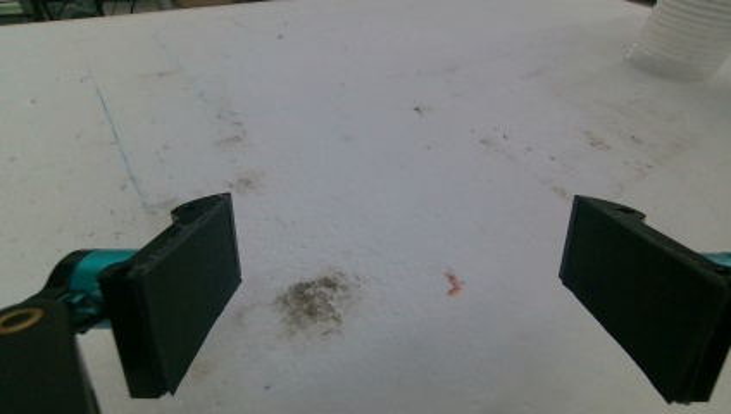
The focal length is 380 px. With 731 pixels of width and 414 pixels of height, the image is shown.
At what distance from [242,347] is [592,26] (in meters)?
0.512

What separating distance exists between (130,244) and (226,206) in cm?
8.7

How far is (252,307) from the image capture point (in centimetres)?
13.5

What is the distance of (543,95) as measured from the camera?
29.0cm

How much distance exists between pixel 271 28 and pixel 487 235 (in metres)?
0.285

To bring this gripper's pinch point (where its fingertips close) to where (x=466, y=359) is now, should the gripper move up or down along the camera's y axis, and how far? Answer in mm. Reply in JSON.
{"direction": "down", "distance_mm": 45}

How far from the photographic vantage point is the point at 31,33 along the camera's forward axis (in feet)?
0.945

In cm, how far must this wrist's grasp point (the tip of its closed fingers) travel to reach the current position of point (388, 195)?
7.4

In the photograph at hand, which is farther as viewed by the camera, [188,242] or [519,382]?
[519,382]

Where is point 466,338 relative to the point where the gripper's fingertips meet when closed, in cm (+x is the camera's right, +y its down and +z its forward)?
(2.6, 4.0, 2.0)

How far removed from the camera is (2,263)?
0.454 ft

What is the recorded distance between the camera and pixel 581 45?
1.273ft

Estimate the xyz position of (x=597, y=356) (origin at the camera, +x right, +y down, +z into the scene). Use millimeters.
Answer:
(83, 53, 133)

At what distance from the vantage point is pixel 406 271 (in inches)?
6.01

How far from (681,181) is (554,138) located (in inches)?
2.94

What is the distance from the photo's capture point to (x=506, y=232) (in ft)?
0.576

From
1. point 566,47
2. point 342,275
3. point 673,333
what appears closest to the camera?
point 673,333

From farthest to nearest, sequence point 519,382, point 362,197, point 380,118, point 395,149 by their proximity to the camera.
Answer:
point 380,118 → point 395,149 → point 362,197 → point 519,382

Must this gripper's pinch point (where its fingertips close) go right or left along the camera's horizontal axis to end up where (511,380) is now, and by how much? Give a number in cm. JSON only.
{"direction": "right", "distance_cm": 3.9}

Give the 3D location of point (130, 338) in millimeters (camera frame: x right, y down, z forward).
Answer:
(-39, 22, 61)

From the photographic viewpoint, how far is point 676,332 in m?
0.067

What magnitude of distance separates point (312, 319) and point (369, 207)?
0.064 m

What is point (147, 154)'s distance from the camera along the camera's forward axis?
0.193 m

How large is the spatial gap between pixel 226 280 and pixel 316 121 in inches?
6.26

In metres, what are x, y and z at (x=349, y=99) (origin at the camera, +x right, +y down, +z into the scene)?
(-0.011, -0.074, 0.257)

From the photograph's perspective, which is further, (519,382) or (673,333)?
(519,382)

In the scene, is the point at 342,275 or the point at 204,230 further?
the point at 342,275
